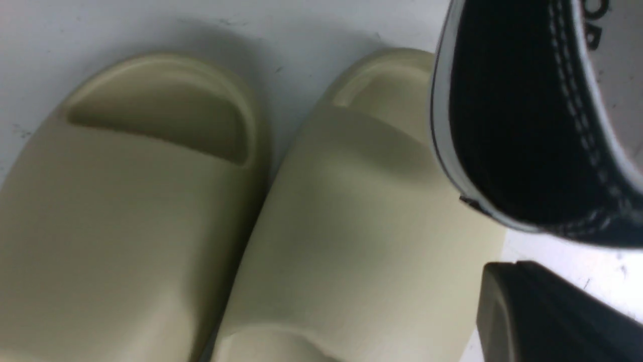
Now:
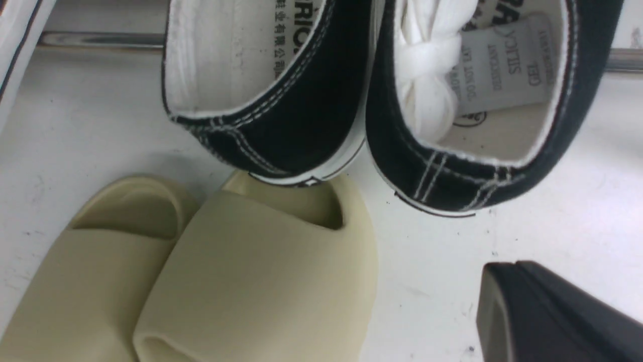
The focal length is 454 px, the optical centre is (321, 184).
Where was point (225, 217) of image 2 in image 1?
[370, 153]
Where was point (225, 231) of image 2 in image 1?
[377, 174]
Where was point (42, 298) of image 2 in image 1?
[56, 241]
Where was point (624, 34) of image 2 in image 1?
out of view
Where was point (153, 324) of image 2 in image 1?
[291, 305]
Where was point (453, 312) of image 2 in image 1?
hidden
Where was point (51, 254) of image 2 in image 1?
[45, 163]
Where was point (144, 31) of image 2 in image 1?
out of view
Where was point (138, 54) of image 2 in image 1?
out of view
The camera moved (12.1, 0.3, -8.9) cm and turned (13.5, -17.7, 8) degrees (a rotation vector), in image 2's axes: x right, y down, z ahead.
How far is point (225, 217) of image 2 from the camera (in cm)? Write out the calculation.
Match in image 1: (370, 153)
Lens distortion: small
Without the rotation = (370, 153) rotated by (-13.5, 17.7, -8) degrees = (526, 245)
Shift in x = 526 - 225 = 301 px
Pixels from centre = 526 - 321 = 205 px
Depth = (focal length × move right - pixels from centre × move ahead) / shift = (454 × 12.1 - 205 × (-8.9)) / 301 = (5493.4 - (-1824.5)) / 301 = 7317.9 / 301 = 24.3 cm
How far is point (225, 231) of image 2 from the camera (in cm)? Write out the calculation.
Match in image 1: (377, 174)
Lens distortion: small
Without the rotation = (377, 174) rotated by (-13.5, 17.7, -8) degrees = (539, 268)
Shift in x = 539 - 225 = 314 px
Pixels from centre = 539 - 321 = 218 px
Depth = (focal length × move right - pixels from centre × move ahead) / shift = (454 × 12.1 - 218 × (-8.9)) / 314 = (5493.4 - (-1940.2)) / 314 = 7433.6 / 314 = 23.7 cm
